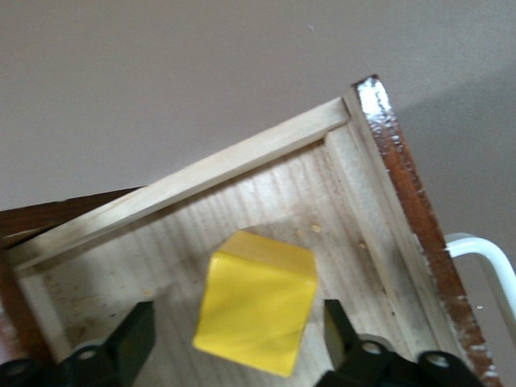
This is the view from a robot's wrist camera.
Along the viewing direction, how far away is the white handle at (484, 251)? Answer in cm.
14.1 cm
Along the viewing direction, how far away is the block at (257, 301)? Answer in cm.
13.6 cm
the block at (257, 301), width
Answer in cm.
4.8 cm
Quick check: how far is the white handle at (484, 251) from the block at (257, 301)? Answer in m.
0.106 m
